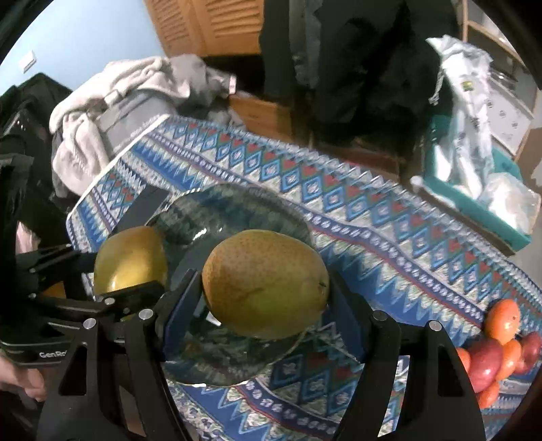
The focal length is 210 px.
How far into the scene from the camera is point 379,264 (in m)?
0.201

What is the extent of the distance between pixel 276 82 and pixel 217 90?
0.331m

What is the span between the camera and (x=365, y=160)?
2.012 ft

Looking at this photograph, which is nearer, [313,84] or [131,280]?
[131,280]

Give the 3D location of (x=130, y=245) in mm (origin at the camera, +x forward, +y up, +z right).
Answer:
(140, -20, -103)

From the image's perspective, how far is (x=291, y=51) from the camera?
1.271 feet

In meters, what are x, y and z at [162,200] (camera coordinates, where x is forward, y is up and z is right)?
(0.335, 0.032, -0.173)

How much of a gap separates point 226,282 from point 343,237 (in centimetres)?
17.8

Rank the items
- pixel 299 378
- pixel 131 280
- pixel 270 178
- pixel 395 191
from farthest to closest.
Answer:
pixel 270 178, pixel 395 191, pixel 299 378, pixel 131 280

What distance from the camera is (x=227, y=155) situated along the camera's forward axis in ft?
1.164

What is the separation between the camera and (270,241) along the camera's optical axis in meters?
0.102

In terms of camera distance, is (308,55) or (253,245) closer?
(253,245)

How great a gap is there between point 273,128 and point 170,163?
1.713ft

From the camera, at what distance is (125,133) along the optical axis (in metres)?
0.432

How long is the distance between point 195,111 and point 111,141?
390 millimetres

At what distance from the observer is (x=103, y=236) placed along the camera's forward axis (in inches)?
12.53

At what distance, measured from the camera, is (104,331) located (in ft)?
0.199

